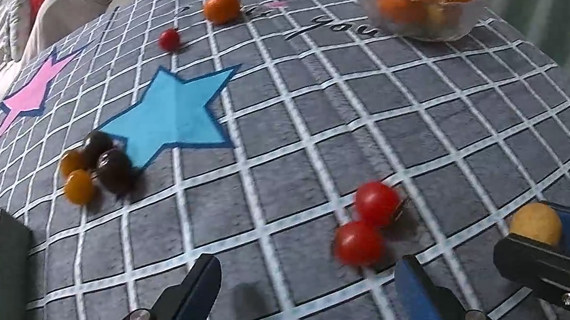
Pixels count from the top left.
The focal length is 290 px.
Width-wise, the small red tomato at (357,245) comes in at 0.8 inches.
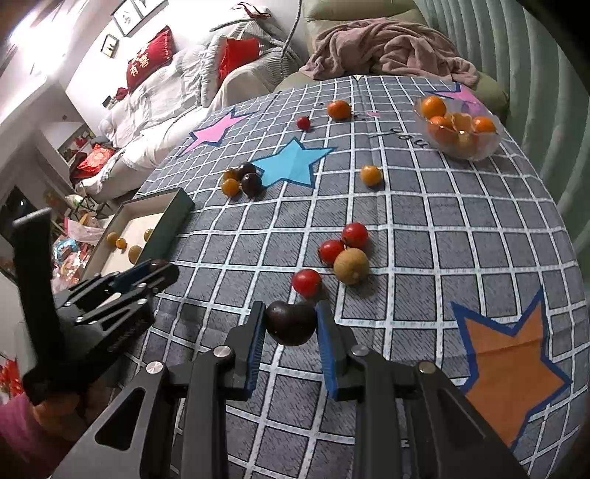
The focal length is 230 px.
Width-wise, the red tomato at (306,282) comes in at 0.8 inches.
